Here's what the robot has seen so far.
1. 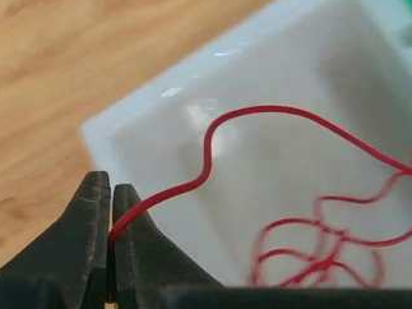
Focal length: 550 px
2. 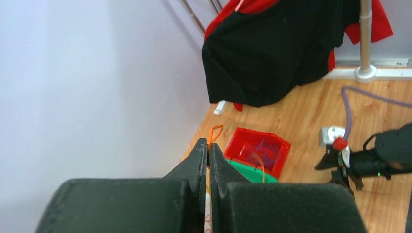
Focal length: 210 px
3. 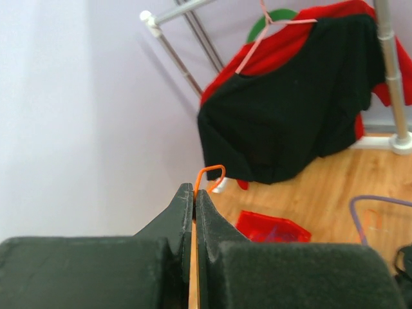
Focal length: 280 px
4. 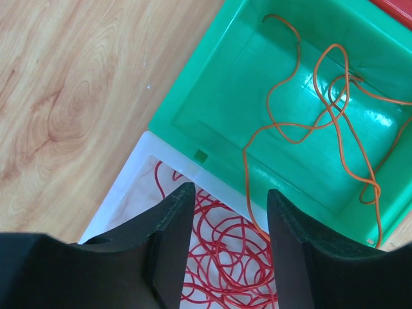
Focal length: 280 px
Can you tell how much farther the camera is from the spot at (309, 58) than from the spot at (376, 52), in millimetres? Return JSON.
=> {"estimate_mm": 59}
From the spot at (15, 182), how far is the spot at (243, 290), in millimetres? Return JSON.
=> {"estimate_mm": 232}
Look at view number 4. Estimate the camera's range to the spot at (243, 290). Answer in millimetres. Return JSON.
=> {"estimate_mm": 231}
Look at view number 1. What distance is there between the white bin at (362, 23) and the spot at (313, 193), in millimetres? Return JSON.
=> {"estimate_mm": 88}
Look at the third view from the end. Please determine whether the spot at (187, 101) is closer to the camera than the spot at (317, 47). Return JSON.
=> {"estimate": false}
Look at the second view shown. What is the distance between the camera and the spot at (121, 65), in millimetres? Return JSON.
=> {"estimate_mm": 637}
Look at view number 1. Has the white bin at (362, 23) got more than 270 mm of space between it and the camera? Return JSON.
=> {"estimate": false}
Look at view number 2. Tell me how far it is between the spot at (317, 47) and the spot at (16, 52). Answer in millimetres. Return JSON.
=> {"estimate_mm": 781}
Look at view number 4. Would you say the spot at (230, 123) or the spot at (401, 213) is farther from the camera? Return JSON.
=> {"estimate": "spot at (230, 123)"}
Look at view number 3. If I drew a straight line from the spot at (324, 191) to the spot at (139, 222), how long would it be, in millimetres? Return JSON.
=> {"estimate_mm": 528}
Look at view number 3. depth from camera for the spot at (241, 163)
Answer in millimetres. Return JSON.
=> {"estimate_mm": 685}
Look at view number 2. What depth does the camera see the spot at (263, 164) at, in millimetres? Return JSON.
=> {"estimate_mm": 692}
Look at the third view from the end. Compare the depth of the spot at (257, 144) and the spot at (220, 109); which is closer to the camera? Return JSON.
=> {"estimate": "spot at (257, 144)"}
